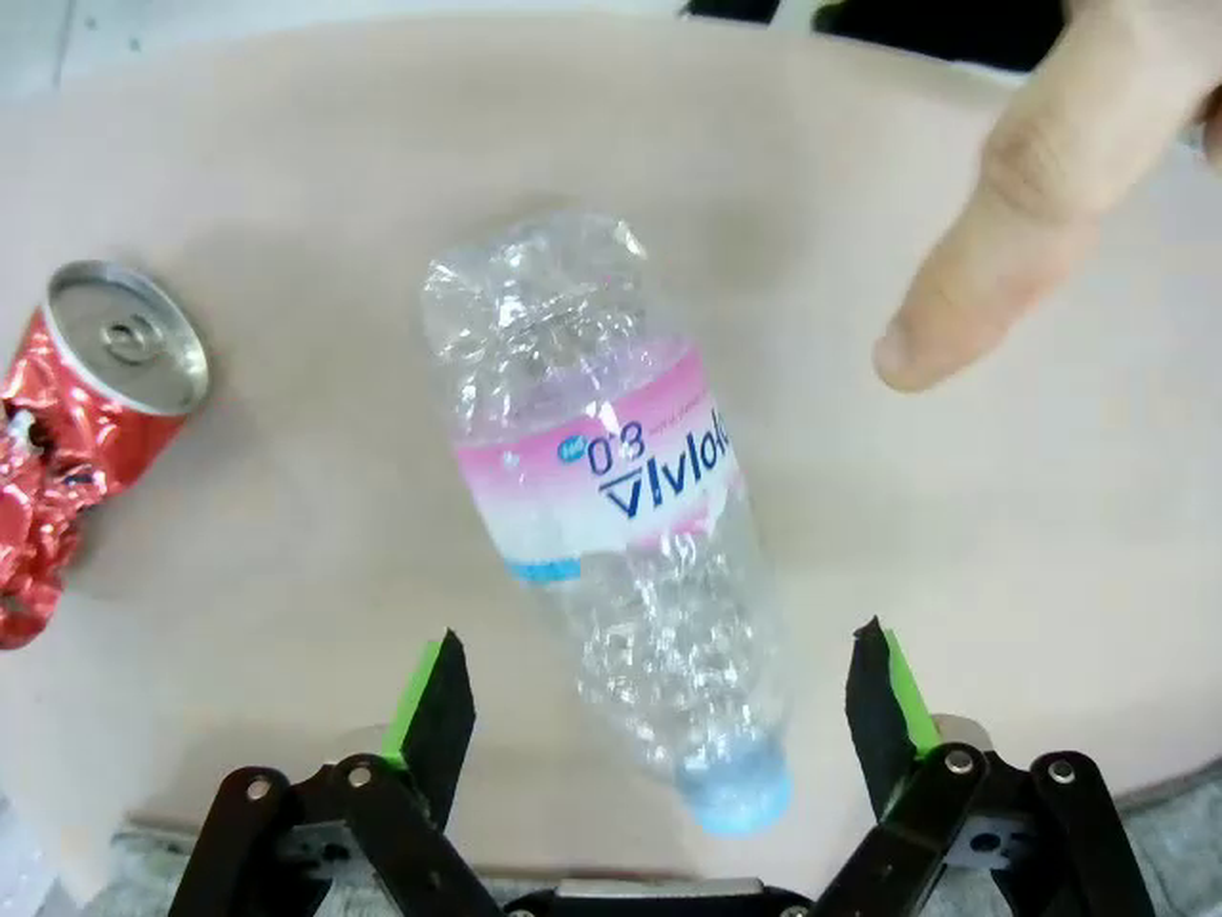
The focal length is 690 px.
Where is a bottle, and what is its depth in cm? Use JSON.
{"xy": [587, 425], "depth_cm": 12.4}
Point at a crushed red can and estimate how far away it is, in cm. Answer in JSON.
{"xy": [107, 373], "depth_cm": 12.5}
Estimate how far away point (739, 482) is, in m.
0.146
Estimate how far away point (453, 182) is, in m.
0.156
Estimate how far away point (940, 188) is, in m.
0.159
